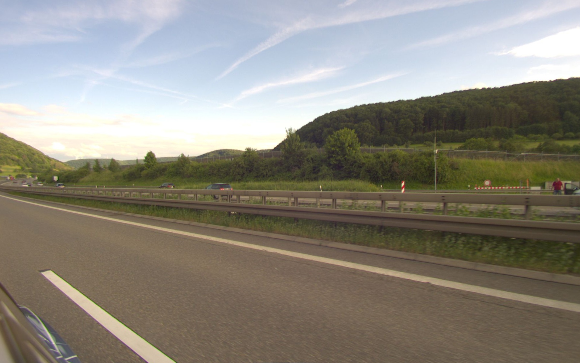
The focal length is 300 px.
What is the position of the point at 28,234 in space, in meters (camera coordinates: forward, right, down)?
(9.20, -7.84, 1.61)

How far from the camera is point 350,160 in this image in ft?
162

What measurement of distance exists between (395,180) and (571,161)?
82.4 feet

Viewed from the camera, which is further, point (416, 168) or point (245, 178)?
point (245, 178)

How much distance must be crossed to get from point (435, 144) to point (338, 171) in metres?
16.3

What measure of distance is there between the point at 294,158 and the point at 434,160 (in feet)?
81.1

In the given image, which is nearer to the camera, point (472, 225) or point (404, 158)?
point (472, 225)

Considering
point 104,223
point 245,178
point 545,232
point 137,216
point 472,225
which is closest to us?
point 545,232

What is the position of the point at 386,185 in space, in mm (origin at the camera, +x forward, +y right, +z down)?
(45513, 15311, 802)

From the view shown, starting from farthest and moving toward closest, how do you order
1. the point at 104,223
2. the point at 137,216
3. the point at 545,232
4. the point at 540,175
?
the point at 540,175, the point at 137,216, the point at 104,223, the point at 545,232

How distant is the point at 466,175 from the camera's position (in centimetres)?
4295

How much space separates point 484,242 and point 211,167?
6946 centimetres

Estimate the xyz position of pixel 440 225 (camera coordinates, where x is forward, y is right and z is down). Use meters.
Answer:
(5.98, 3.09, 0.86)

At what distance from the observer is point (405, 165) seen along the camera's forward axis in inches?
1774

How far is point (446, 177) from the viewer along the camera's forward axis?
42281 mm

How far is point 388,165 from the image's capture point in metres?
45.5

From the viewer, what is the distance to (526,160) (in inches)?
1750

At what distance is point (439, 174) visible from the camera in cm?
4243

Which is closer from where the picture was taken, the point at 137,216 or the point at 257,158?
the point at 137,216

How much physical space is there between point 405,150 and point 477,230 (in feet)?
166

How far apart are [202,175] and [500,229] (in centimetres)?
7118

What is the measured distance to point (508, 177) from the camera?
136 feet

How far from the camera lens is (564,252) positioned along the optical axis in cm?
476
